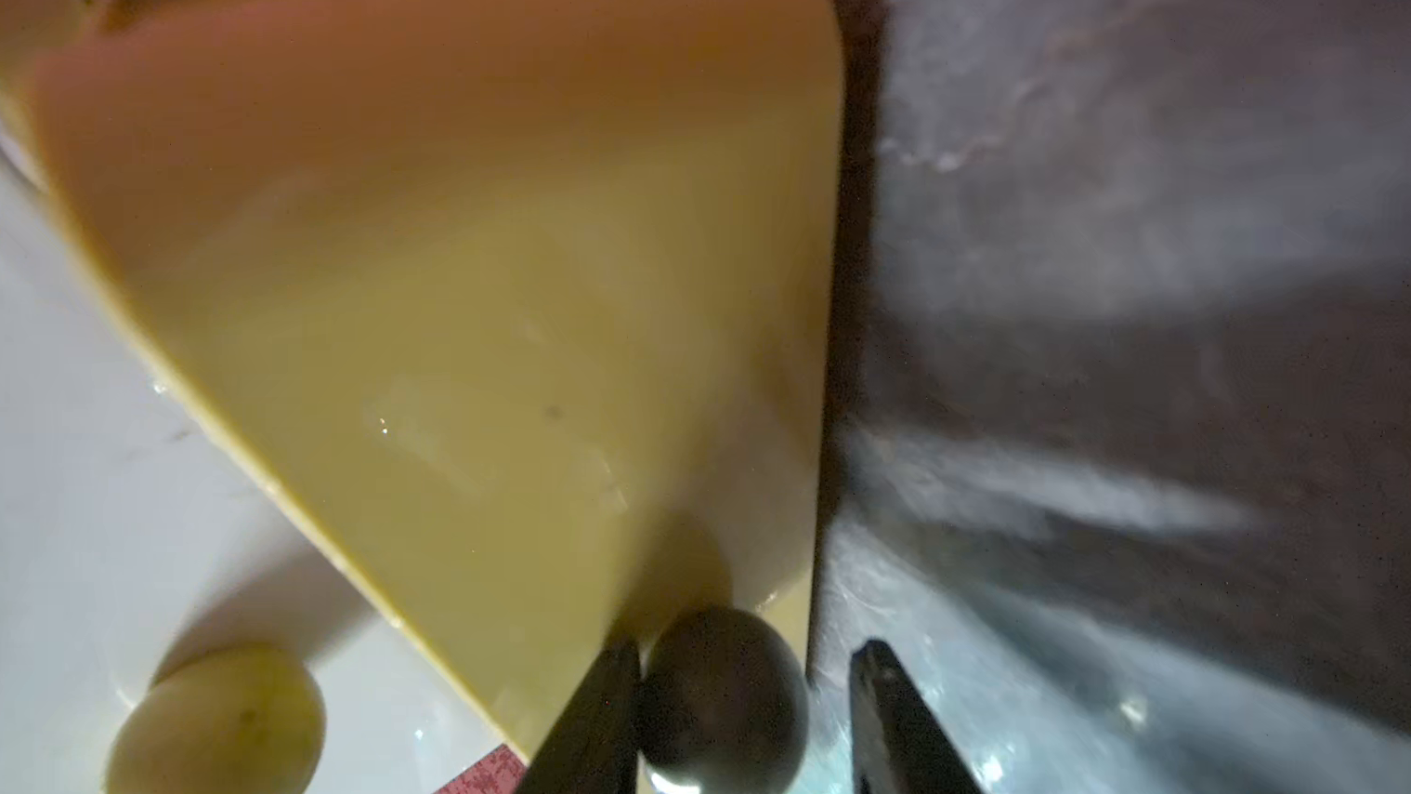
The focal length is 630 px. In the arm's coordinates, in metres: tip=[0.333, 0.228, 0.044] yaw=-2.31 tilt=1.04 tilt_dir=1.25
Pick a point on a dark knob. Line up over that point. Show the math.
Dark knob: at (719, 718)
Going straight down, the gripper lands at: (741, 681)
Gap right in the image ≈ 0.003 m
Gap up in the image ≈ 0.007 m, after correcting for the viewing angle (in raw pixels, the point is below the landing spot)
Image right, in the arm's axes = (cos(yaw), sin(yaw)) = (cos(-2.31), sin(-2.31)) = (-0.674, -0.739)
Image up, in the arm's axes = (-sin(yaw), cos(yaw)) = (0.739, -0.674)
Move = gap right · image right + gap up · image up = 0.003 · (-0.674, -0.739) + 0.007 · (0.739, -0.674) = (0.003, -0.007) m
Goal = tip + move = (0.333, 0.228) + (0.003, -0.007) = (0.336, 0.221) m
Distance to move = √(0.003² + (-0.007)²) = 0.008 m
Already lined up (within 0.02 m)? 0.008 < 0.02, so yes
